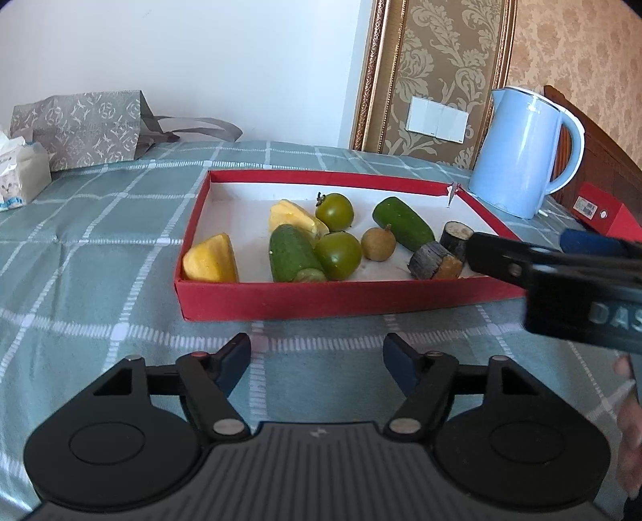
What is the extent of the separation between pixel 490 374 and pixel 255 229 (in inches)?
9.09

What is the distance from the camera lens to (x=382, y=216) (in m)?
0.282

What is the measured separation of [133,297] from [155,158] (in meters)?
0.335

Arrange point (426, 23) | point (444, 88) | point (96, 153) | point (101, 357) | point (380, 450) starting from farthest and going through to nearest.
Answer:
point (444, 88)
point (426, 23)
point (96, 153)
point (101, 357)
point (380, 450)

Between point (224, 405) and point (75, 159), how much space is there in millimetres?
505

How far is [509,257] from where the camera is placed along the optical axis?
10.4 cm

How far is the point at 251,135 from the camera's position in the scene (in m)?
0.692

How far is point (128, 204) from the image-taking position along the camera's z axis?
0.288m

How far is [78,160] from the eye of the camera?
1.133 feet

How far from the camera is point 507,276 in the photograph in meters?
0.105

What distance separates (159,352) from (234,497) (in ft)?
0.449

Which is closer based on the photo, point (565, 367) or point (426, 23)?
point (565, 367)

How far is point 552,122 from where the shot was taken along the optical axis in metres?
0.363

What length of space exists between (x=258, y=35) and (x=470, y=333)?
0.735 metres

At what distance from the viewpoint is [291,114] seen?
2.225 feet

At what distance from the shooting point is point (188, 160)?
416mm

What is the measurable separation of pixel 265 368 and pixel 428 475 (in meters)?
0.127

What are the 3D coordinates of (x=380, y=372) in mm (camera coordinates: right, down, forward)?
(37, 62, 167)

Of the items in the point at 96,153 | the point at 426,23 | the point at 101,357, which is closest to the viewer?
the point at 101,357

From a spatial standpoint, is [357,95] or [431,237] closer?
[431,237]

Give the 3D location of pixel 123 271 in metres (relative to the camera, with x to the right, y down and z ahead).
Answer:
(-0.151, 0.003, 0.199)

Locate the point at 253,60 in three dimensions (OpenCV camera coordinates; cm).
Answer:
(-15.4, -49.6, 58.0)

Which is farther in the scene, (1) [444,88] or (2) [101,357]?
(1) [444,88]
